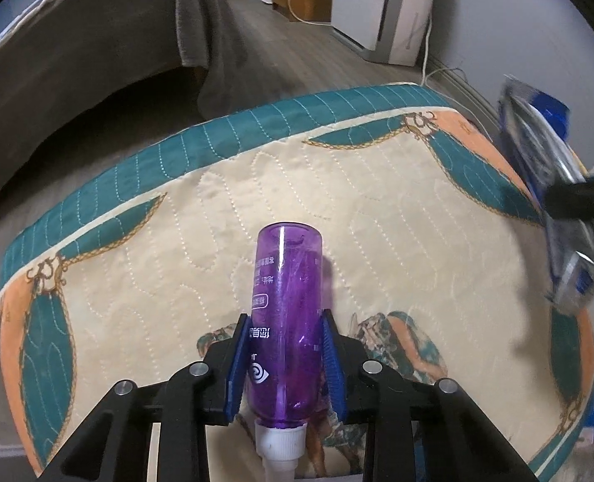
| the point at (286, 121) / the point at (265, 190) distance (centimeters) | 6.1 |
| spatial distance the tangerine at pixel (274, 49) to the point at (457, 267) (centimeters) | Not in the image. |
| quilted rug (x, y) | (153, 273) |
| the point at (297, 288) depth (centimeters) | 10.2 |
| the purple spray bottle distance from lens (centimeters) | 10.6 |
